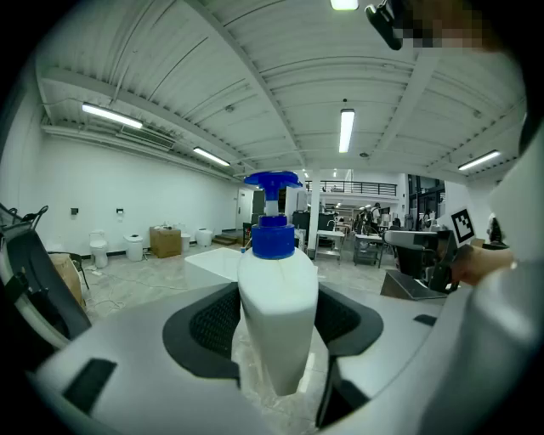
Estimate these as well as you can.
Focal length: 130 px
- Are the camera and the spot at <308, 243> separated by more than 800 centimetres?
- No.
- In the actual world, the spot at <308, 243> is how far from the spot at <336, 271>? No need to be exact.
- Approx. 121 centimetres.
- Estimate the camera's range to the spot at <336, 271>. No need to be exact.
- Approx. 273 centimetres.
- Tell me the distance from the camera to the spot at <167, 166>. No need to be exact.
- Approx. 297 centimetres.
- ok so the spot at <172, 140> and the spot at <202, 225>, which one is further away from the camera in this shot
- The spot at <202, 225>.
